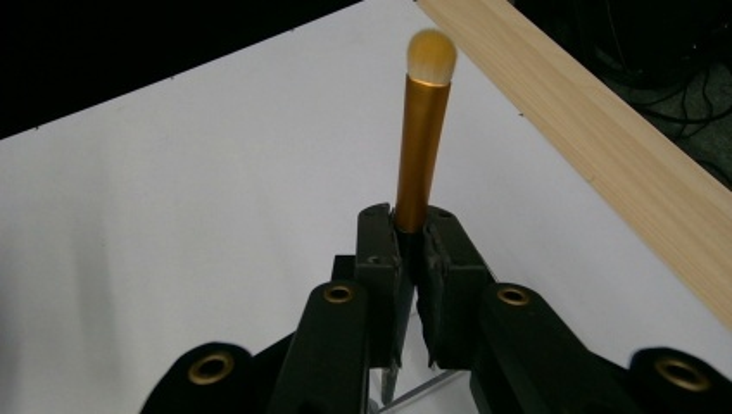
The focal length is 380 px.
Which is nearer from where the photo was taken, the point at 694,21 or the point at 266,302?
the point at 266,302

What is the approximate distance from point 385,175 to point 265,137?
109 mm

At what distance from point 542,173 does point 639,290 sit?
0.317 feet

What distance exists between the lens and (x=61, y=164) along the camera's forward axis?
12.49 inches

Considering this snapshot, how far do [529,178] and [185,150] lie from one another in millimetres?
275

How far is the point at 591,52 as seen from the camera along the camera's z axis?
3.922 ft

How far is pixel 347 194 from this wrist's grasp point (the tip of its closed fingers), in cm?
17.1

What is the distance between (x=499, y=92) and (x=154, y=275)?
303 mm

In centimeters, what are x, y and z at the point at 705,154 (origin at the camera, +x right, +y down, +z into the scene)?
(98.8, -15.3, 108.4)

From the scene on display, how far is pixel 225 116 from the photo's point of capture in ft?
1.08

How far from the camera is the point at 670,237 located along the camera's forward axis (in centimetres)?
26.8

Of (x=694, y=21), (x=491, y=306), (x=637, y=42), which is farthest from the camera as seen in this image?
(x=637, y=42)

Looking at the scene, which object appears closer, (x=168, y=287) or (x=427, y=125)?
(x=427, y=125)

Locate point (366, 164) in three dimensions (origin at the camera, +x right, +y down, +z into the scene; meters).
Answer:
(0.001, -0.033, 0.292)

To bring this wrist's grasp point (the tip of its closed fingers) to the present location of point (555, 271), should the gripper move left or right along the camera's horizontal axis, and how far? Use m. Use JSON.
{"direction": "right", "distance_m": 0.113}

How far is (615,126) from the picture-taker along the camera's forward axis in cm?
31.4

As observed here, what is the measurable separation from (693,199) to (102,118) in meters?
0.49

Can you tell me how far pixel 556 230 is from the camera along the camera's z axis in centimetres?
25.3

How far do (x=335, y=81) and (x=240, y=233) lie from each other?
159mm

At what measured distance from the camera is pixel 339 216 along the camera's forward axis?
273mm

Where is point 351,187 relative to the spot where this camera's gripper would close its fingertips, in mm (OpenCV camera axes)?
(-20, -22, 172)

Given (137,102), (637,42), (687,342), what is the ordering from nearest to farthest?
(687,342) < (137,102) < (637,42)

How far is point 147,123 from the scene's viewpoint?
332 millimetres

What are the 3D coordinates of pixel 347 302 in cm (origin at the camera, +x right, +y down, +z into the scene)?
(-0.3, 1.7, 6.7)

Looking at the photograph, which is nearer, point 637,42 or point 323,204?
point 323,204

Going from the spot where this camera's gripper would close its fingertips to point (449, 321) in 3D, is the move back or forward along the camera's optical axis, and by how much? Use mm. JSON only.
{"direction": "back", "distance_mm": 38}

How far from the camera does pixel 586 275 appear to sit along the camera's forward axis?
0.24 metres
